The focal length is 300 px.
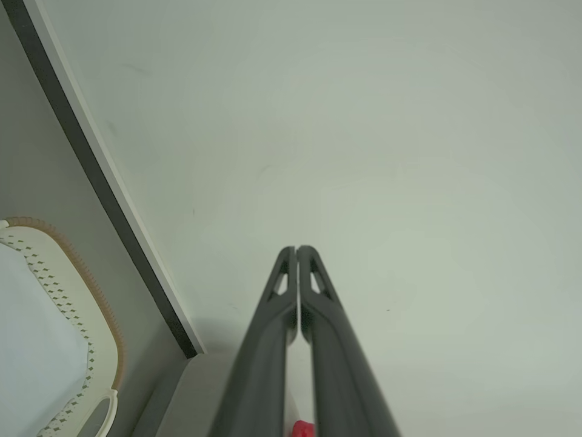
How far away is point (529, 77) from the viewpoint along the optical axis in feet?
1.56

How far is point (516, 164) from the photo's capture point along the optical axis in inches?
21.30

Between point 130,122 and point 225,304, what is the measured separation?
0.48m

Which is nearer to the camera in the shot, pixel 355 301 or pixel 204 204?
pixel 204 204

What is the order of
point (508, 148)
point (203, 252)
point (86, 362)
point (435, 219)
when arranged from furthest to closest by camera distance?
point (203, 252) > point (435, 219) > point (508, 148) > point (86, 362)

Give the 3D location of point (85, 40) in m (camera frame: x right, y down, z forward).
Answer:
(-0.353, -0.306, 0.504)

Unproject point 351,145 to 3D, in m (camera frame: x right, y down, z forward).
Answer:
(0.113, -0.135, 0.552)

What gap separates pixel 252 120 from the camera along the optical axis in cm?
54.6

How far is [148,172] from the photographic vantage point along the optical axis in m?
0.61

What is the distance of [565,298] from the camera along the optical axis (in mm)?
666

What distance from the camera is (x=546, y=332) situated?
0.72 metres

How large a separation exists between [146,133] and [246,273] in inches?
14.61

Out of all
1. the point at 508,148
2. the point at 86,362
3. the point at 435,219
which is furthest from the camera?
the point at 435,219

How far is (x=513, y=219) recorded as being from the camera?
0.59 m

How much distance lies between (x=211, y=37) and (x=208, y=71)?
0.05 m

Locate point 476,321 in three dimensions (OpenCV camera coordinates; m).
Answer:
(0.470, 0.262, 0.726)

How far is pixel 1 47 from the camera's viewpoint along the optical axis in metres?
0.47

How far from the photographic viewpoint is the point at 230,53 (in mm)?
497

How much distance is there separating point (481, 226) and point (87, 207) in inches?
32.28

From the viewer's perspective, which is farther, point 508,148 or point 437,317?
point 437,317

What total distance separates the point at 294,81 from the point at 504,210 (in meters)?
0.48

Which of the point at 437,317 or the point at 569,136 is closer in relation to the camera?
the point at 569,136

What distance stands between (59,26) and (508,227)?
3.022 ft
